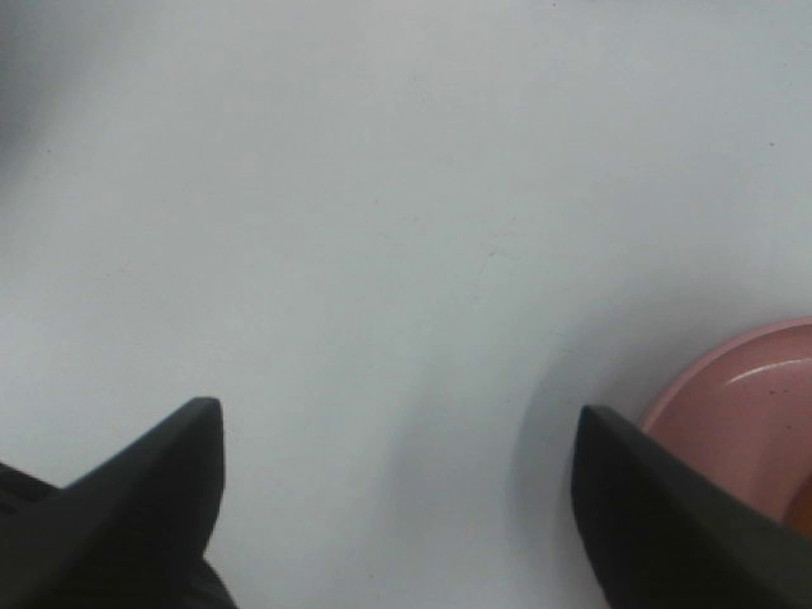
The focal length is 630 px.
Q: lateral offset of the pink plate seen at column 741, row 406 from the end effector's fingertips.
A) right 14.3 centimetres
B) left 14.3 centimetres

A) right 14.3 centimetres

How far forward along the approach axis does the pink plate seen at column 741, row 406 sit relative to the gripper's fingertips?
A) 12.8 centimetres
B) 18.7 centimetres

A) 12.8 centimetres

